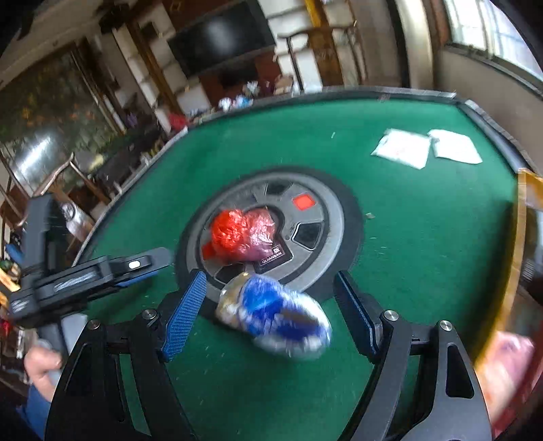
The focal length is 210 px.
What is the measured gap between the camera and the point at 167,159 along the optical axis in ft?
1.726

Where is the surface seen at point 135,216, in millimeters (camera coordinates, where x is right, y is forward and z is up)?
(-277, 374, 12)

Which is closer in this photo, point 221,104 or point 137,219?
point 137,219

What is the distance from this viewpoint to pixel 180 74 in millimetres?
2029

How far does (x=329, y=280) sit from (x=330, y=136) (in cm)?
25.2

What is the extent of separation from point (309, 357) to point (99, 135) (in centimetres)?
359.0

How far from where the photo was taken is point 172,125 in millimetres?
2427

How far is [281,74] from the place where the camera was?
6.022 feet

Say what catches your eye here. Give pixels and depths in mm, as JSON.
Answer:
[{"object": "blue packet", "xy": [275, 315], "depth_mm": 132}]

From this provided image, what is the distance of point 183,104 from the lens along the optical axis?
2.428 metres

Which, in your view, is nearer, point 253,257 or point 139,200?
point 253,257

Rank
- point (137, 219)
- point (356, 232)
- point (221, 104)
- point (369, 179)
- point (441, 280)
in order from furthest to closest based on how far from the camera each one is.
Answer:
point (221, 104) → point (137, 219) → point (369, 179) → point (356, 232) → point (441, 280)

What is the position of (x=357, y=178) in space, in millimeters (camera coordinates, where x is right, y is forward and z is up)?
(110, 238, 53)

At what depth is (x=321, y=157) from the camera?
28.9 centimetres

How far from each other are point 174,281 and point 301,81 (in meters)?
1.240

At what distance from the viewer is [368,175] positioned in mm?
235

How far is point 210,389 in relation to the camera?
0.435 ft

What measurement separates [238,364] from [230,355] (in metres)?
0.011
